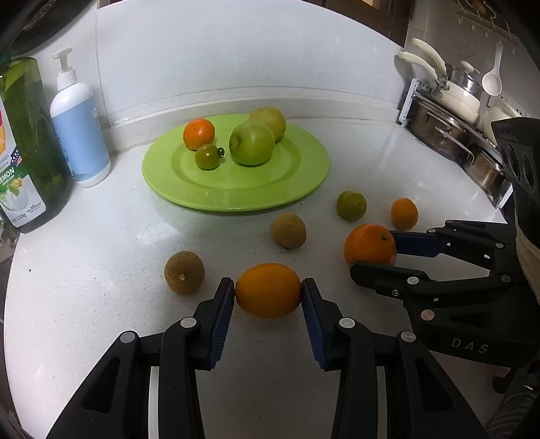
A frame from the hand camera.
Q1. The green plate near (235, 192) is how far from the camera?
a: 3.9 centimetres
b: 8.6 centimetres
c: 18.9 centimetres
A1. c

Q2. what is distance between the point at (105, 254) and the small orange kumquat near (404, 214)
a: 14.8 centimetres
b: 4.1 centimetres
c: 7.8 centimetres
d: 28.2 centimetres
A2. d

Q3. I'd like to know the distance between the small green tomato near (208, 156) and the green plate near (235, 192).
a: 18.0 centimetres
b: 8.2 centimetres
c: 5.5 centimetres
d: 12.1 centimetres
A3. c

Q4. Between the smooth oval orange fruit near (267, 290) and the point at (379, 245), which is further from where the shot was taken?
a: the smooth oval orange fruit near (267, 290)
b: the point at (379, 245)
A4. b

Q5. how much behind the small green tomato near (208, 156) is the rack near (406, 102)
a: 4.3 centimetres
b: 13.6 centimetres
c: 24.3 centimetres
d: 7.6 centimetres
A5. c

Q6. Can you tell how far the point at (193, 265) is from the camera?
a: 23.6 centimetres
b: 12.3 centimetres
A6. b

Q7. What is the Euclidean distance between the smooth oval orange fruit near (267, 290) and the rack near (406, 102)?
a: 65.4 centimetres
b: 119.0 centimetres
A7. a

